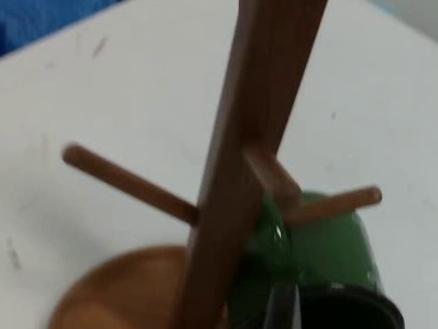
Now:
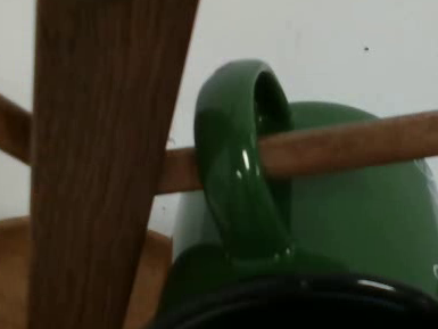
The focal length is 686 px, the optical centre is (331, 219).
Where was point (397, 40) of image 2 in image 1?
[355, 105]
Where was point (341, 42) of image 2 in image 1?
[316, 111]
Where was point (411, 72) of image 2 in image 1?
[367, 128]
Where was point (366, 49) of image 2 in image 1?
[334, 114]
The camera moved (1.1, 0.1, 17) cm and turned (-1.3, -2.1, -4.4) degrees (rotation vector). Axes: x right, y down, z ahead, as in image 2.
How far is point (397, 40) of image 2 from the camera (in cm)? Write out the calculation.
Same point in image 1: (355, 105)
Lens distortion: small
With the camera's turn undone = (355, 105) rotated by (1.3, 2.1, 4.4) degrees = (390, 92)
Disparity in y = 92 − 40 = 52 px
Pixels from centre = 92 − 219 = -127 px
Depth = (focal length × move down − pixels from centre × move ahead) / disparity = (686 × 0.1 − (-127) × 17) / 52 = (68.6 − (-2159)) / 52 = 2227.6 / 52 = 42.8 cm
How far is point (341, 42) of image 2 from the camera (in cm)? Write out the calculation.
Same point in image 1: (316, 111)
Lens distortion: small
With the camera's turn undone = (316, 111) rotated by (1.3, 2.1, 4.4) degrees = (350, 95)
Disparity in y = 95 − 42 = 53 px
Pixels from centre = 95 − 219 = -124 px
Depth = (focal length × move down − pixels from centre × move ahead) / disparity = (686 × 0.1 − (-124) × 17) / 53 = (68.6 − (-2108)) / 53 = 2176.6 / 53 = 41.1 cm
